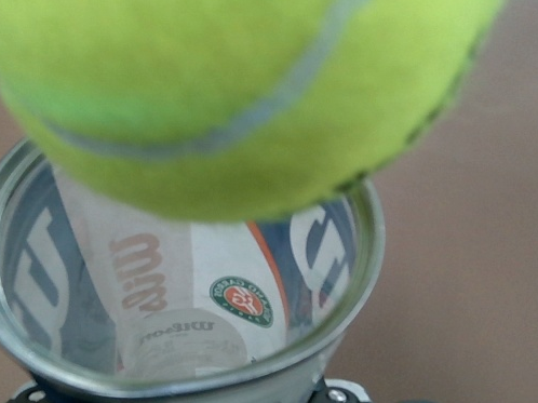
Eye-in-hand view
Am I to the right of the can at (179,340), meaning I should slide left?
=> yes
